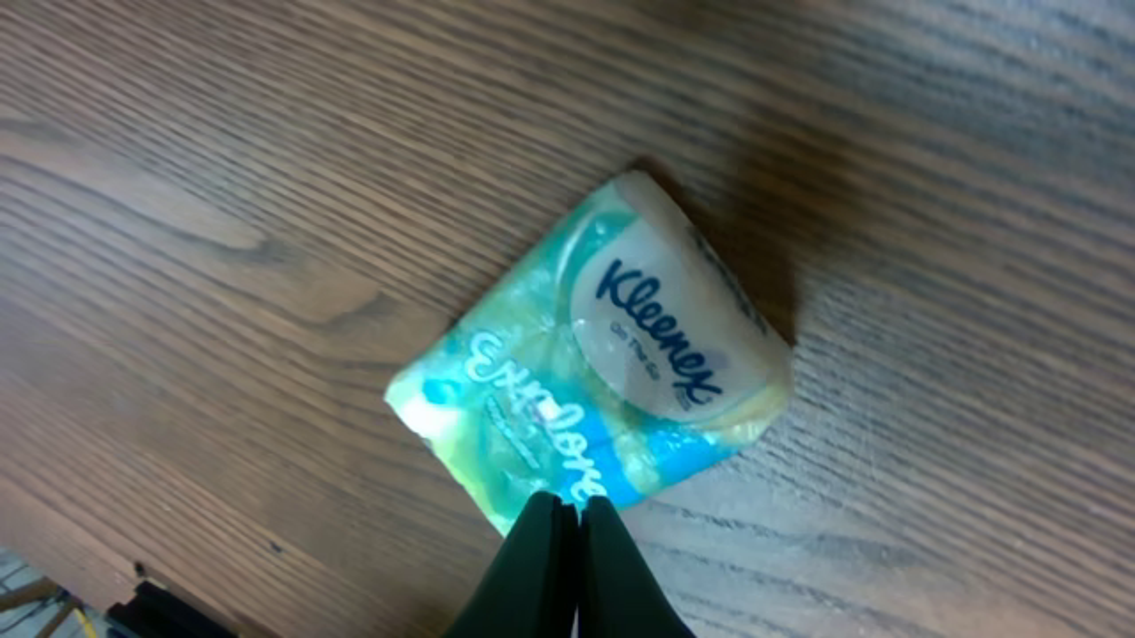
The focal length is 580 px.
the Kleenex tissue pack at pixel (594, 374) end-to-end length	72 mm
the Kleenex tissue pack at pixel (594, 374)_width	51 mm
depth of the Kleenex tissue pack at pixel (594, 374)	104 mm
